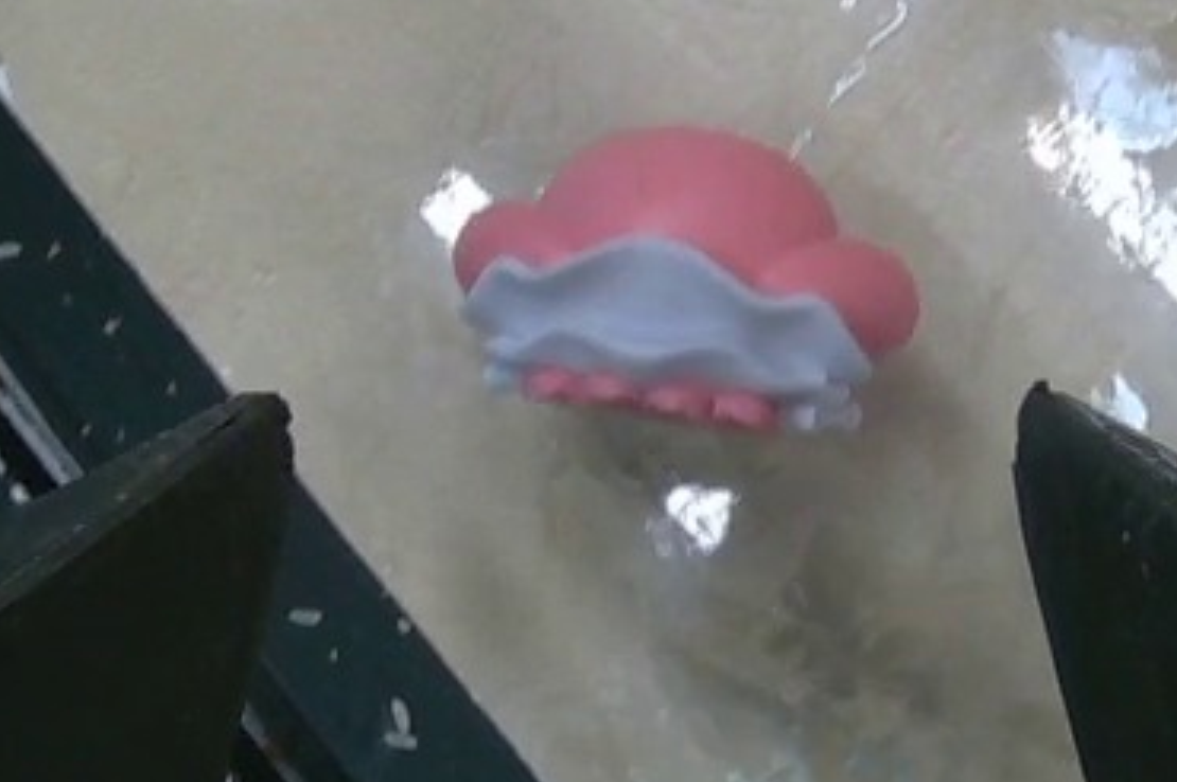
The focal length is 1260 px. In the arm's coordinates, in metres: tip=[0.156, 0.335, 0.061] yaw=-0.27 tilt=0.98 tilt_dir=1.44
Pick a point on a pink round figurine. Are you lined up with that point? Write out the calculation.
Pink round figurine: at (679, 281)
Going straight down, the gripper lands at: (646, 420)
Error right in the picture: about 0.006 m
Error up in the picture: about 0.016 m
Picture right, in the arm's axes = (cos(yaw), sin(yaw)) = (cos(-0.27), sin(-0.27)) = (0.964, -0.267)
Picture up, in the arm's axes = (-sin(yaw), cos(yaw)) = (0.267, 0.964)
Move = error right * picture right + error up * picture up = 0.006 * (0.964, -0.267) + 0.016 * (0.267, 0.964) = (0.010, 0.014) m
Goal = tip + move = (0.156, 0.335) + (0.010, 0.014) = (0.166, 0.349) m
Distance to move = sqrt(0.010^2 + 0.014^2) = 0.017 m
Lined up (within 0.02 m)? 0.017 < 0.02, so yes
